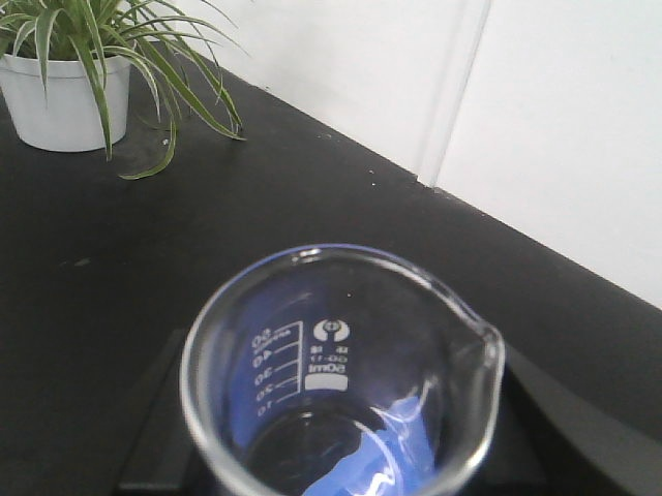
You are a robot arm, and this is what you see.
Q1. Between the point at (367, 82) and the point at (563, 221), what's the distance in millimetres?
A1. about 374mm

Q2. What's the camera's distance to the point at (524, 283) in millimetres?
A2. about 632mm

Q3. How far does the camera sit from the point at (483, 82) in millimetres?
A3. about 696mm

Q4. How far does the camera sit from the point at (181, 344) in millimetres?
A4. about 104mm

